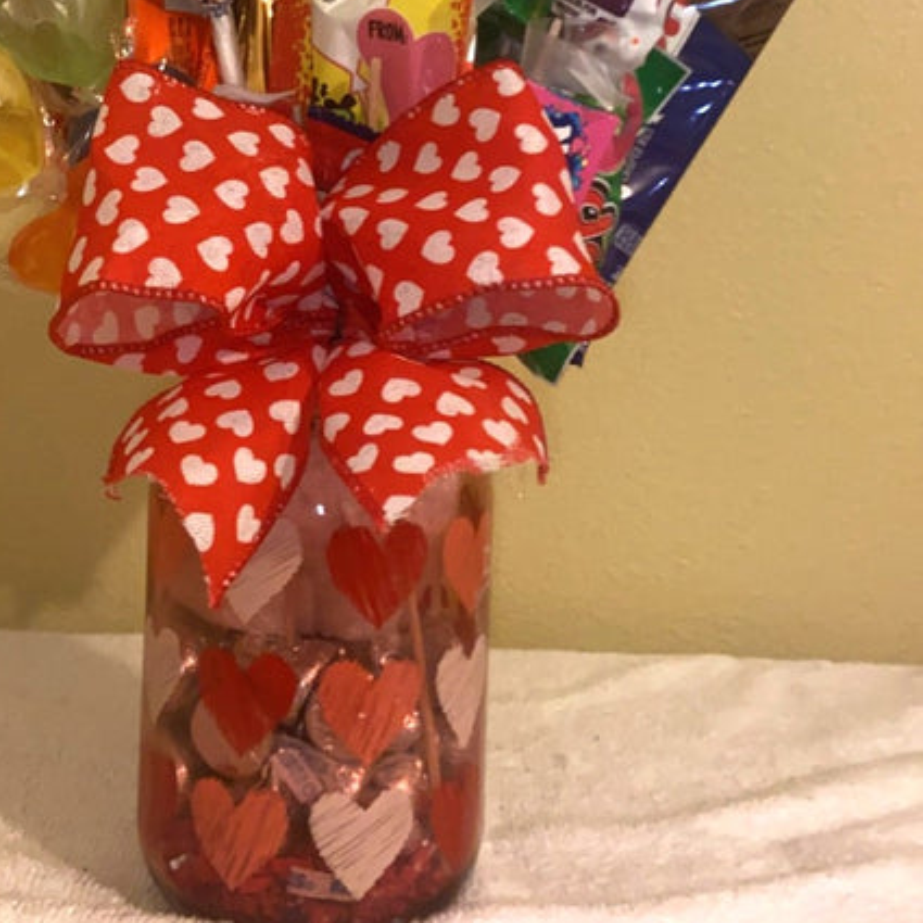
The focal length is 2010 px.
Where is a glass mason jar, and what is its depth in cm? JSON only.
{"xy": [318, 709], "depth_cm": 55.3}
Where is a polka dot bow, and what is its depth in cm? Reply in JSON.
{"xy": [324, 294], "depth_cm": 56.4}
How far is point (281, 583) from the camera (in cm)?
54.9
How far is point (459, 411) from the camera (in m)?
0.519
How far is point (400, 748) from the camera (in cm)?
56.2
